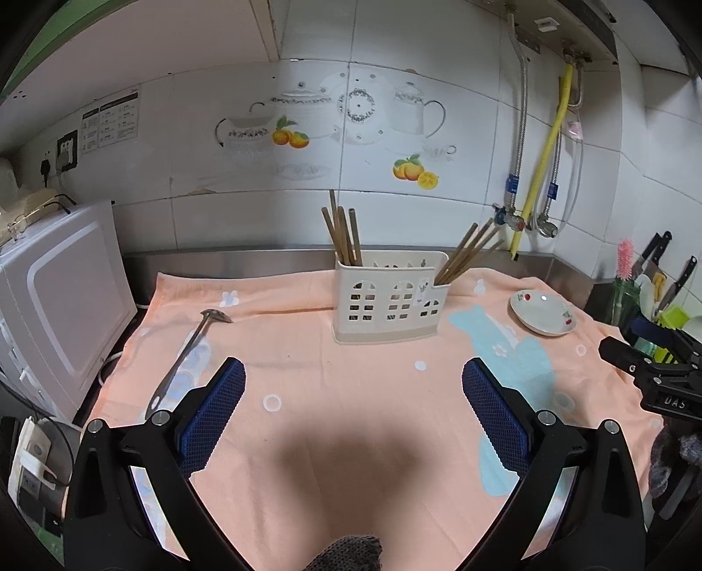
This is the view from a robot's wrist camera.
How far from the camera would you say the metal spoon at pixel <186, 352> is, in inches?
Approximately 13.9 in.
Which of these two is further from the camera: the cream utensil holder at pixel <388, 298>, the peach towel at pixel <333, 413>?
My answer is the cream utensil holder.
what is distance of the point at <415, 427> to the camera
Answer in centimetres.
Around 30.7 cm.
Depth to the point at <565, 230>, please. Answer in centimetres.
That's 59.9 cm.
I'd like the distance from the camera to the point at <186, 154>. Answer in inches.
That's 15.0 in.
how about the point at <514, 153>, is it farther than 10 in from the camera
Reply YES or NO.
YES.
